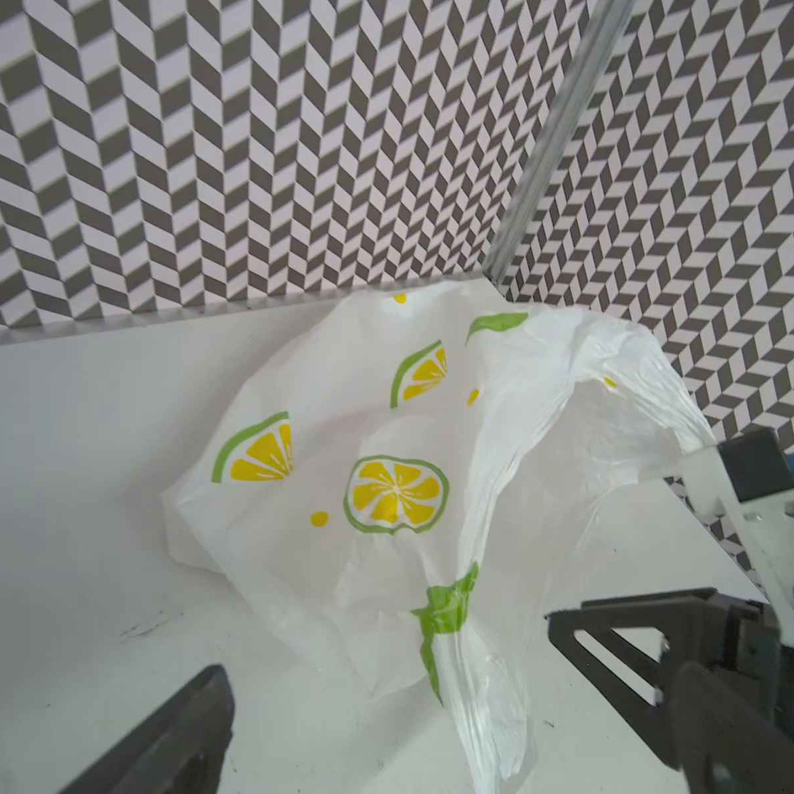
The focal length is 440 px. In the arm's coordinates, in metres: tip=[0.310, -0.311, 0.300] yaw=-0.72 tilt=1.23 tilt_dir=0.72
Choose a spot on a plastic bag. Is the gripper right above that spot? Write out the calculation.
Plastic bag: at (335, 500)
Going straight down, the gripper lands: below the picture
Error right in the picture ≈ -0.012 m
Error up in the picture ≈ 0.126 m
Picture right, in the arm's axes = (cos(yaw), sin(yaw)) = (cos(-0.72), sin(-0.72)) = (0.752, -0.659)
Picture up, in the arm's axes = (-sin(yaw), cos(yaw)) = (0.659, 0.752)
Move = error right × picture right + error up × picture up = -0.012 × (0.752, -0.659) + 0.126 × (0.659, 0.752) = (0.074, 0.103) m
Goal = tip + move = (0.310, -0.311) + (0.074, 0.103) = (0.384, -0.208) m
Distance to move = √(0.074² + 0.103²) = 0.127 m
Lined up (within 0.02 m)? 0.127 ≥ 0.02, so no
